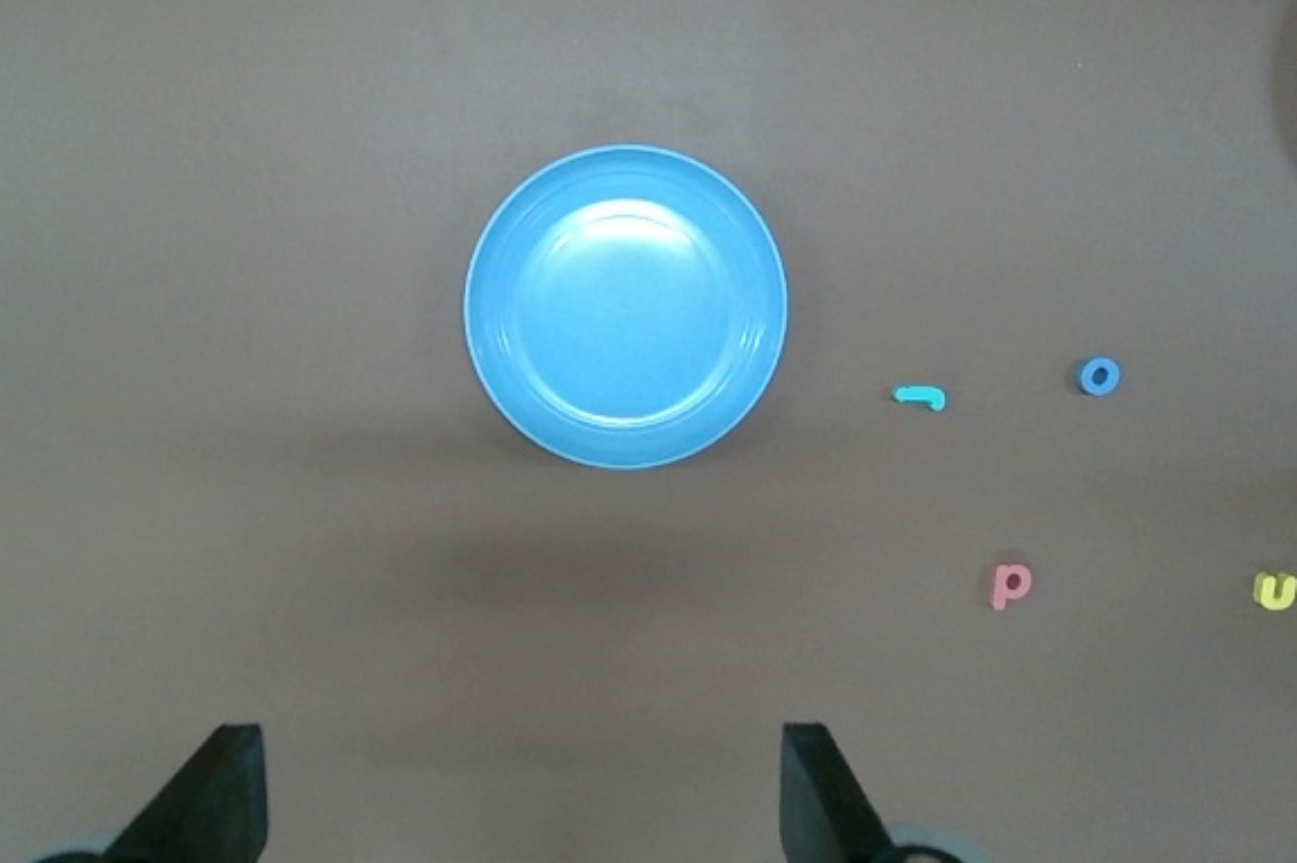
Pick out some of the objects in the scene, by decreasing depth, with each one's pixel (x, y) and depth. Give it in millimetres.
1. pink letter p: [1011, 581]; 593 mm
2. light blue plastic piece: [934, 398]; 567 mm
3. light blue plastic piece: [1099, 376]; 566 mm
4. blue plate: [624, 308]; 549 mm

